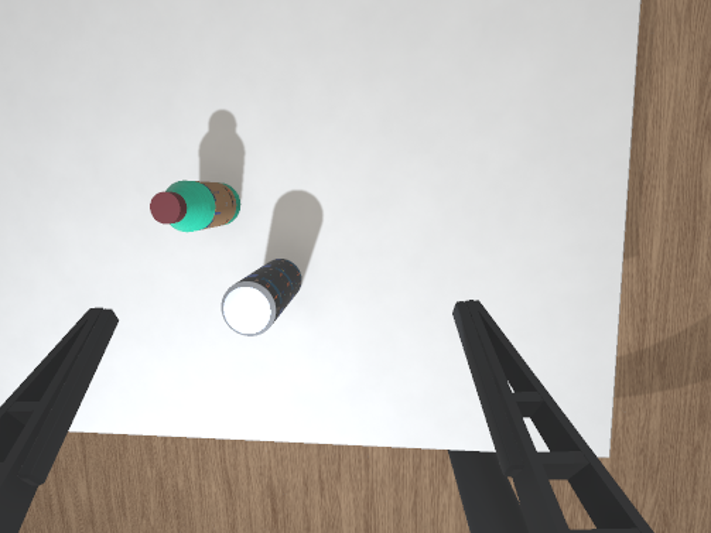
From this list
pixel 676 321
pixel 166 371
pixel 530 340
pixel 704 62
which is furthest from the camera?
pixel 676 321

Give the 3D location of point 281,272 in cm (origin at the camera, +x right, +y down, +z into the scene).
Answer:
(-8.2, 0.5, 41.5)

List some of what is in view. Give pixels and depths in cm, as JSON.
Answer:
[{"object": "can", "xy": [260, 297], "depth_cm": 34.6}, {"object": "bottle", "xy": [195, 205], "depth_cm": 36.2}]

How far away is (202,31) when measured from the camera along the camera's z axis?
42.8cm

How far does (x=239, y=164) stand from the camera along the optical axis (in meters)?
0.456

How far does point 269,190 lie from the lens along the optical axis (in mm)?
460

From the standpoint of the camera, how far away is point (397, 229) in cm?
46.2

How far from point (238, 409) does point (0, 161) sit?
46.1 cm

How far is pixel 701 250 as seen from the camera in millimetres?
1045

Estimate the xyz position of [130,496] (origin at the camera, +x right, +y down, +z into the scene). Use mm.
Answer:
(-774, 785, 1290)

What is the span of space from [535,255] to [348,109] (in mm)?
272

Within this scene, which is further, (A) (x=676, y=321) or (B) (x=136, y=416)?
(A) (x=676, y=321)

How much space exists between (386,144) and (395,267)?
145 millimetres

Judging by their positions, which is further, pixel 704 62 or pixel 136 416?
pixel 704 62

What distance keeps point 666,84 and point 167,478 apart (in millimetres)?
1815

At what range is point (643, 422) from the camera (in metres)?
1.140

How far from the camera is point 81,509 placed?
4.308 feet

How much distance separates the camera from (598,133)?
1.416 ft
